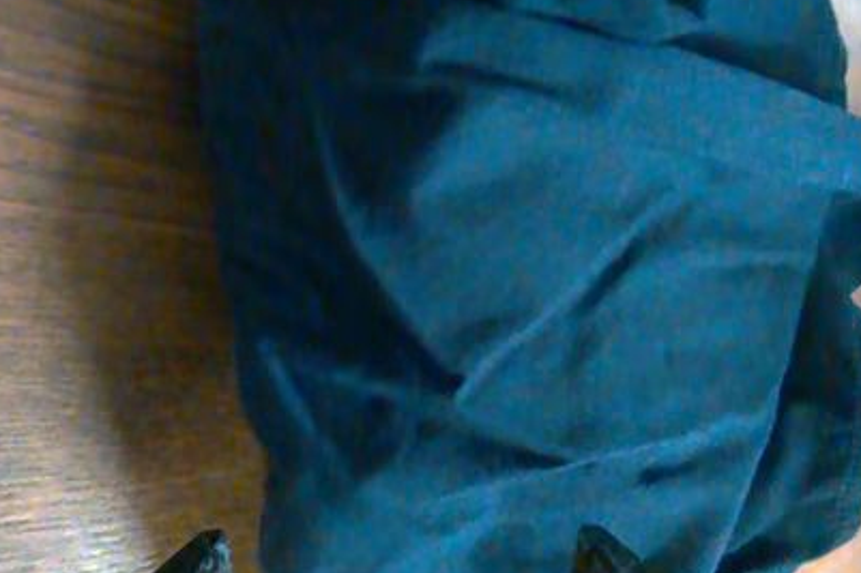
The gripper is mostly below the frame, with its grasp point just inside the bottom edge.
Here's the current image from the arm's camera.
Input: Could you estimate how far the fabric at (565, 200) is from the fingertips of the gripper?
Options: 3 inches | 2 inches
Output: 3 inches
